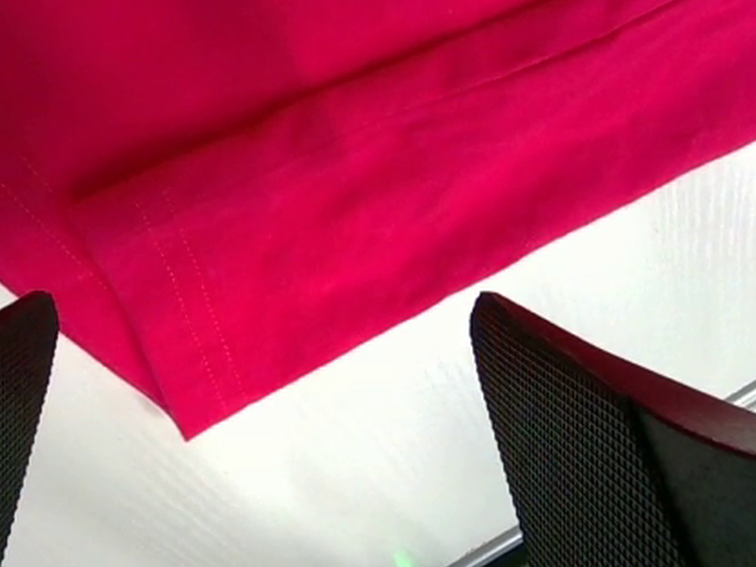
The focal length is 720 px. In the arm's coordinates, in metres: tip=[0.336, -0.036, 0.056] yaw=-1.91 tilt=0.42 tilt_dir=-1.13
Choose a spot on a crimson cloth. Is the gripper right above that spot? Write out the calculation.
Crimson cloth: at (246, 64)
Spot straight below the gripper: (215, 211)
Gap right in the picture ~ 0.009 m
Gap up in the picture ~ 0.037 m
Picture right, in the arm's axes = (cos(yaw), sin(yaw)) = (cos(-1.91), sin(-1.91)) = (-0.333, -0.943)
Picture up, in the arm's axes = (-sin(yaw), cos(yaw)) = (0.943, -0.333)
Move = gap right * picture right + gap up * picture up = 0.009 * (-0.333, -0.943) + 0.037 * (0.943, -0.333) = (0.032, -0.021) m
New position = tip + move = (0.336, -0.036) + (0.032, -0.021) = (0.368, -0.057) m
Length of the move = sqrt(0.032**2 + (-0.021)**2) = 0.038 m
Lined up (within 0.02 m)? 0.038 >= 0.02, so no
